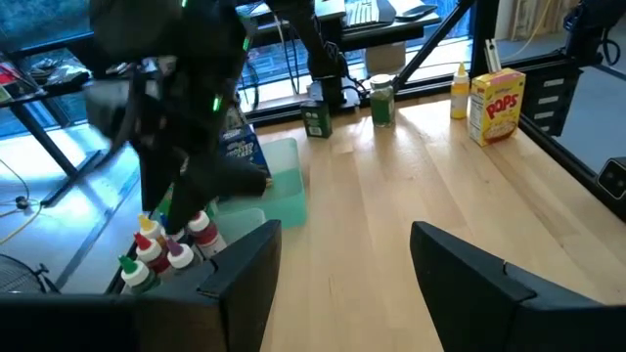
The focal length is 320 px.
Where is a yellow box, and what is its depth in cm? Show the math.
Location: (496, 87)
Endpoints: (491, 143), (499, 71)
Apparent size = sqrt((499 - 491)**2 + (143 - 71)**2) = 72 px
Real size ~ 13.0 cm
Distance from the camera = focal length * real size / apparent size = 320 * 13.0 / 72 = 57.8 cm
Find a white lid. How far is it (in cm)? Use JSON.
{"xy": [135, 278], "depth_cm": 37.9}
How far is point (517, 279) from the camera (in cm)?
6.5
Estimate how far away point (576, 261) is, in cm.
38.2
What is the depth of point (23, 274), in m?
1.31
